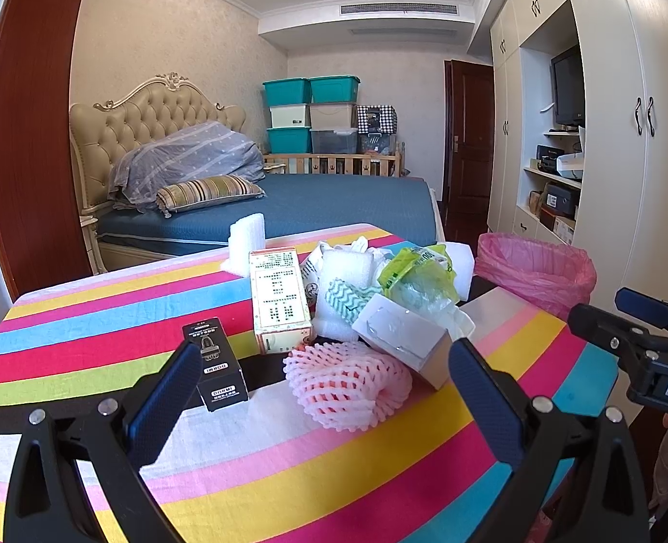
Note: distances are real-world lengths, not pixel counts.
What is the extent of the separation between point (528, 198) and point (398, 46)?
299.7cm

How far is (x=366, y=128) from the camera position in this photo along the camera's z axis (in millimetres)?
3127

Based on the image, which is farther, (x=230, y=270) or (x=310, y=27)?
(x=310, y=27)

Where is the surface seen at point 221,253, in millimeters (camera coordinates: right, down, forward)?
(-209, -33, 526)

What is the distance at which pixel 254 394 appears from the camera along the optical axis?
0.241 meters

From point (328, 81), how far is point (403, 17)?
124.7 cm

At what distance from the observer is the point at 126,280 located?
42.0 cm

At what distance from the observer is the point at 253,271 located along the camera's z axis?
0.958ft

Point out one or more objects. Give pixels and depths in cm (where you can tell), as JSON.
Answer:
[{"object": "pink foam fruit net", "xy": [349, 388]}, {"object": "small black box", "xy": [215, 366], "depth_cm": 21.6}]

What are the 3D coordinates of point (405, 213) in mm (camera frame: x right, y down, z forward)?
(323, -256, 1293)

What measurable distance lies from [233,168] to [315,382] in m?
2.108

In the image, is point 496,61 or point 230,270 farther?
point 496,61

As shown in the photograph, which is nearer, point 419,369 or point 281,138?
point 419,369

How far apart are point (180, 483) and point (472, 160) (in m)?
4.176

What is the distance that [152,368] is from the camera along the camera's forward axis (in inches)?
9.98

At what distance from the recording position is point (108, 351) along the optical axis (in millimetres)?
264

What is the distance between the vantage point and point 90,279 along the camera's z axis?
1.363 ft

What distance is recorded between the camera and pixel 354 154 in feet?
10.725
